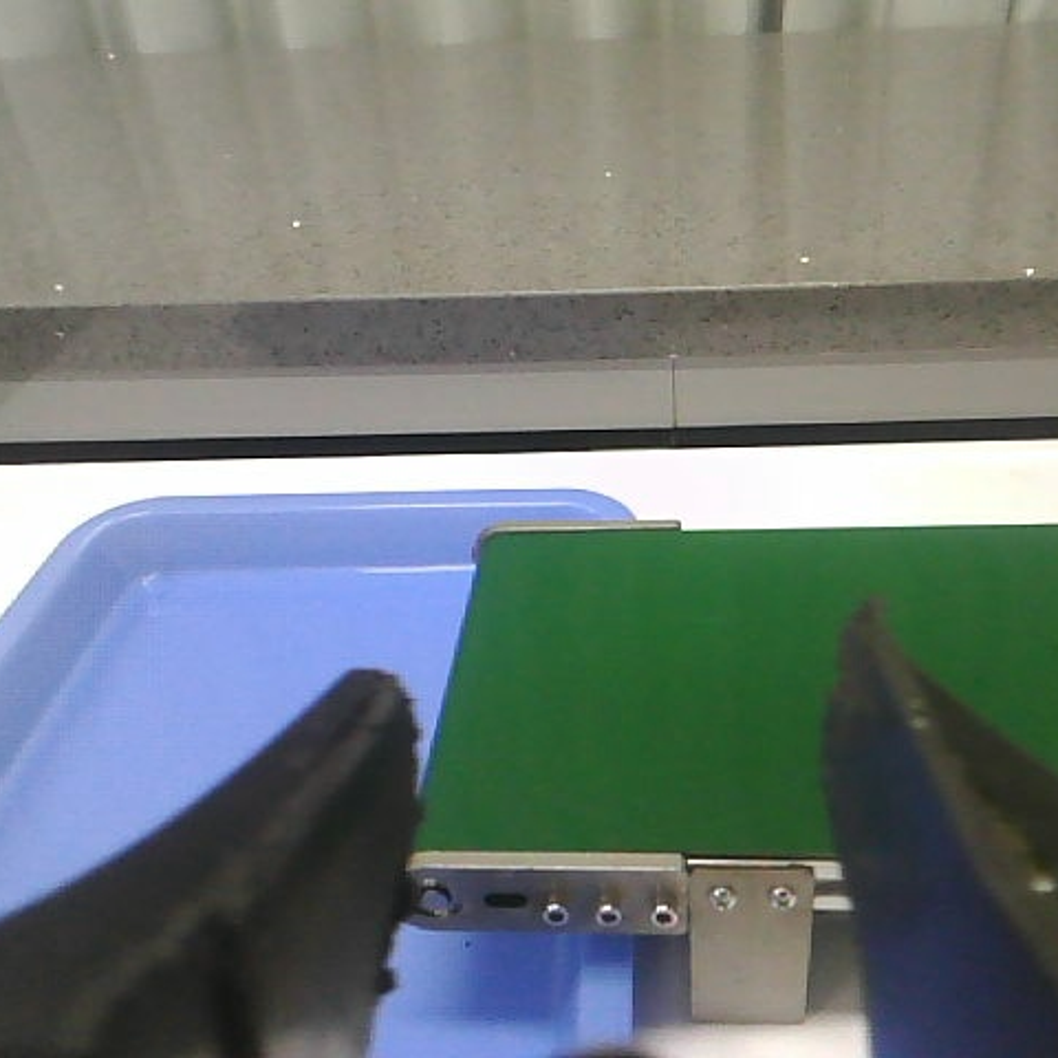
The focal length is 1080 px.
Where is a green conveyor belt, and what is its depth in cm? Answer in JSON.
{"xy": [644, 677], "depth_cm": 35.2}
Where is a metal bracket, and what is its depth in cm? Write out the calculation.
Position in the image: (750, 909)
Edge pixels: (691, 942), (810, 942)
Span in the image = 810 - 691 = 119 px
Physical span ≈ 3.3 cm
Depth = focal length * physical span / span in the image = 1080 * 3.3 / 119 = 29.9 cm
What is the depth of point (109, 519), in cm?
50.4
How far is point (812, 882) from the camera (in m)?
0.290
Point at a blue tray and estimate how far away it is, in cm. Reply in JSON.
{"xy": [177, 629], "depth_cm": 48.4}
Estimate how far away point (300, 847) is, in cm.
8.2
